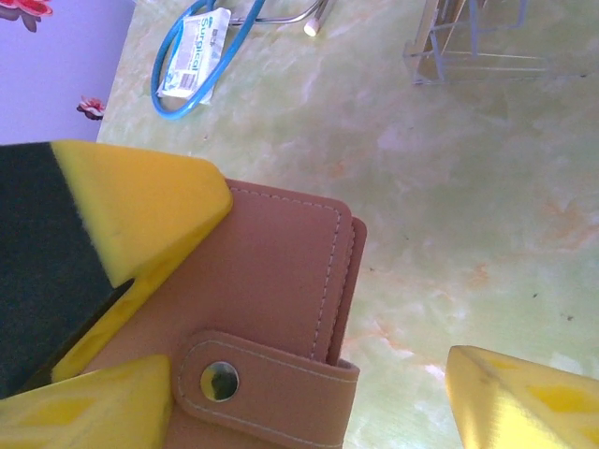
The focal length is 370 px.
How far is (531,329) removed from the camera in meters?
0.18

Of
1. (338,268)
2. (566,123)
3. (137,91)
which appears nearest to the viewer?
(338,268)

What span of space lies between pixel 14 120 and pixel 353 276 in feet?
2.09

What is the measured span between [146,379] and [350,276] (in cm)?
5.6

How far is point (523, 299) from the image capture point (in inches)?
7.26

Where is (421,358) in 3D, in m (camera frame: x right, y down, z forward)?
(0.068, 0.076, 0.207)

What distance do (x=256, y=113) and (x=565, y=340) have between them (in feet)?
0.94

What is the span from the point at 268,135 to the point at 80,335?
0.881ft

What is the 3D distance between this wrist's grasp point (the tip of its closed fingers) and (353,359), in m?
0.15

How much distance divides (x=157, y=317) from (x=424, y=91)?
0.22 meters

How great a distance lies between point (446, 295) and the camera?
207 mm

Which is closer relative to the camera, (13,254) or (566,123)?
(13,254)

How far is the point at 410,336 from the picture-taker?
0.702ft

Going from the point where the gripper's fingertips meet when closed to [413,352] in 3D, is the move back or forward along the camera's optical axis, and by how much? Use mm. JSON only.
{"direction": "forward", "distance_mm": 118}

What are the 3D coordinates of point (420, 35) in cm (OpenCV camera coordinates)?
(8.3, -13.3, 25.3)

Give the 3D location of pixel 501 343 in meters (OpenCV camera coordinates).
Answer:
(0.103, 0.061, 0.186)

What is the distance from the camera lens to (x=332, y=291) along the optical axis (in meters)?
0.10

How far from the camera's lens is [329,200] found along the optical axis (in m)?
0.10

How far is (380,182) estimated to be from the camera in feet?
0.81

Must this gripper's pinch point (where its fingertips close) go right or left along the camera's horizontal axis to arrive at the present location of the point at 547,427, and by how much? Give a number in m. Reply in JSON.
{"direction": "right", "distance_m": 0.037}

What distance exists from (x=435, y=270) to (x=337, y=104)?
0.15 meters

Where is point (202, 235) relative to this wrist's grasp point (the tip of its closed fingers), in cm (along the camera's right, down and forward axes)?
(-2.8, -3.4, 0.3)

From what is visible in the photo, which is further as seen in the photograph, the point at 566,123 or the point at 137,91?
the point at 137,91

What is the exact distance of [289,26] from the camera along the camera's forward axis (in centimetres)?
33.9

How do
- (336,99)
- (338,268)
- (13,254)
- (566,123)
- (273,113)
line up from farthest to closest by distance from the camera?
(273,113), (336,99), (566,123), (338,268), (13,254)

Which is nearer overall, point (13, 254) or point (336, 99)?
point (13, 254)

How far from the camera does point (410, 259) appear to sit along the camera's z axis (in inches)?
8.82
